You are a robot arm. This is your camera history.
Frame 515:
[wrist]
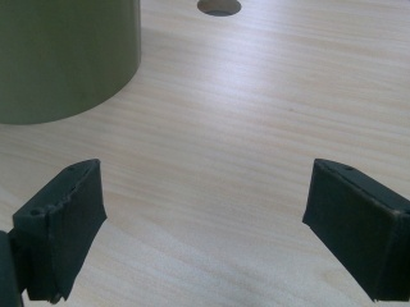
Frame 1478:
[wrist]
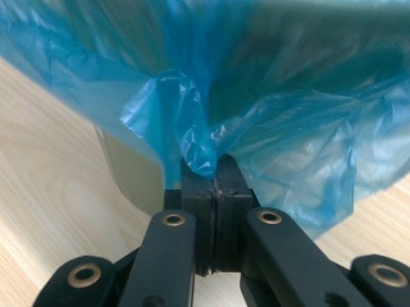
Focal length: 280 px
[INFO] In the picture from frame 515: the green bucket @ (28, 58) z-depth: 15.7 cm.
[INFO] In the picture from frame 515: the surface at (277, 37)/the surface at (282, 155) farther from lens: The surface at (277, 37).
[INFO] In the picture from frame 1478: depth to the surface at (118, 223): 22.6 cm.
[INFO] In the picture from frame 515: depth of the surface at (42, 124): 19.6 cm.
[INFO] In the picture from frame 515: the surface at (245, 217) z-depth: 16.5 cm.
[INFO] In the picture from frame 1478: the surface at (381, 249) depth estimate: 25.9 cm.
